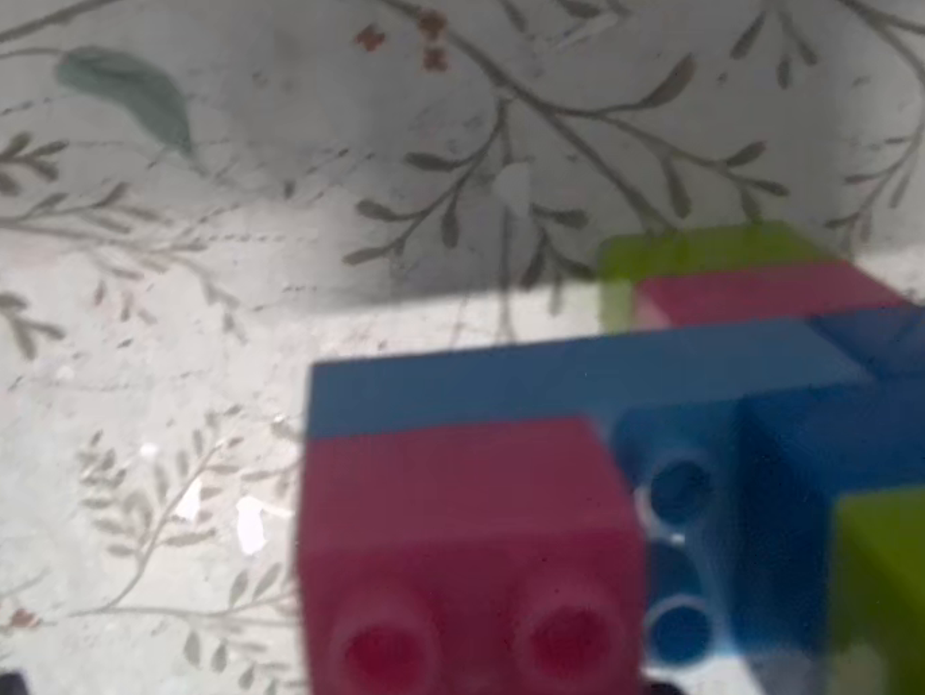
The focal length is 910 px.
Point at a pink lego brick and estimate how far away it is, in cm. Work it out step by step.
Location: (472, 556)
Opposite edges: (306, 655), (638, 630)
Size in pixels = sqrt((638 - 306)**2 + (655 - 630)**2) = 333 px
True size ~ 2.9 cm
Distance = focal length * true size / size in pixels = 910 * 2.9 / 333 = 7.9 cm
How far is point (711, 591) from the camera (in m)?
0.100
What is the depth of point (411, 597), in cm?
7.9
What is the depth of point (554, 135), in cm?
15.0
